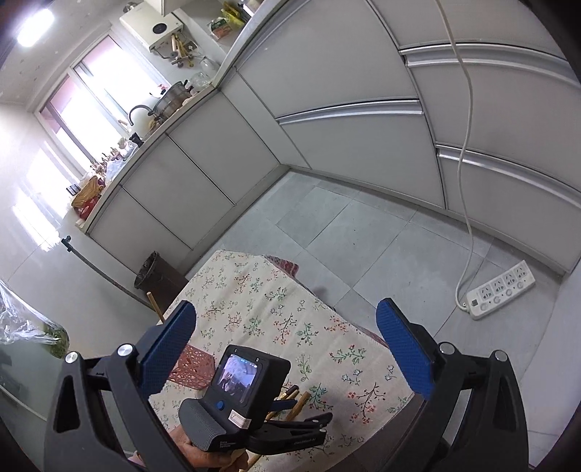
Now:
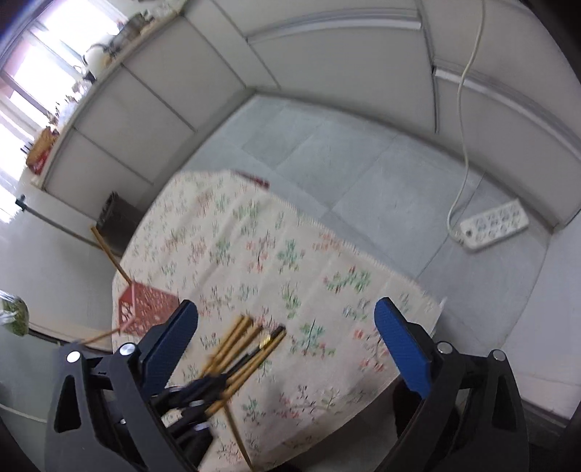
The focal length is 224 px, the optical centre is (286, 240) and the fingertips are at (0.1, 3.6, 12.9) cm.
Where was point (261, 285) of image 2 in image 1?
[283, 354]
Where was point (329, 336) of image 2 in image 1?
[330, 395]
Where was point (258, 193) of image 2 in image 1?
[286, 280]
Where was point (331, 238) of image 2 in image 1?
[339, 321]
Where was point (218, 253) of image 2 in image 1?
[250, 326]
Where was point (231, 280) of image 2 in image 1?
[259, 348]
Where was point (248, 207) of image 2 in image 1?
[277, 292]
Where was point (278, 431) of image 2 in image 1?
[282, 465]
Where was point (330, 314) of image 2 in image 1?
[332, 380]
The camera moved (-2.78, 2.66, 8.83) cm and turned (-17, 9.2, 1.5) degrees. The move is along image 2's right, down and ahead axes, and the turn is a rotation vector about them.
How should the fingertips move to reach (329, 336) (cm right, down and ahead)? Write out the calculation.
In image 1: (330, 395)
Lens distortion: too large to triangulate
Depth ~ 23.2 cm
Right of the camera ~ 4.8 cm
Down from the camera ~ 10.7 cm
From the fingertips = (right, down, depth) - fingertips = (4.8, 10.7, 23.2) - (0.1, 3.6, 12.9) = (4.7, 7.1, 10.3) cm
Between the fingers? no
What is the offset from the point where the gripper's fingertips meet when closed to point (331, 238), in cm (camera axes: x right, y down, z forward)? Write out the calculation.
In image 1: (339, 321)
Lens distortion: too large to triangulate
Depth ~ 28.7 cm
Right of the camera = (x - centre x) * depth / focal length = (331 - 286) * 28.7 / 224 = 5.8 cm
Down from the camera = (y - centre y) * depth / focal length = (238 - 240) * 28.7 / 224 = -0.3 cm
From the fingertips = (right, down, depth) - fingertips = (5.8, -0.3, 28.7) - (0.1, 3.6, 12.9) = (5.7, -3.9, 15.8) cm
Between the fingers? no
